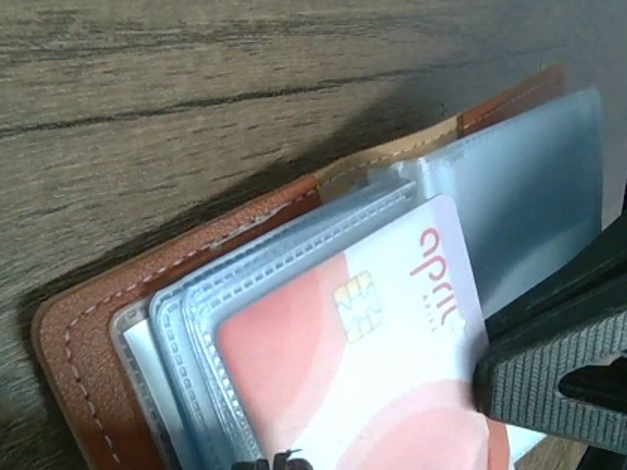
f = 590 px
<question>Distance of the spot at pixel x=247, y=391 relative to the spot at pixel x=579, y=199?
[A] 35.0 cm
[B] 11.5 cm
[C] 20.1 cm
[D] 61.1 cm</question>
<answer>[B]</answer>
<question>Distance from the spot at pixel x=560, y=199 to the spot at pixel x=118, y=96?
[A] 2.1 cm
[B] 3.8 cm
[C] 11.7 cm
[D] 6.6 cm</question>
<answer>[C]</answer>
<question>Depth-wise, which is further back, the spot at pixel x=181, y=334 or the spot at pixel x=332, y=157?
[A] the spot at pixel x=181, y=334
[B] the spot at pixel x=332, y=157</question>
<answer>[B]</answer>
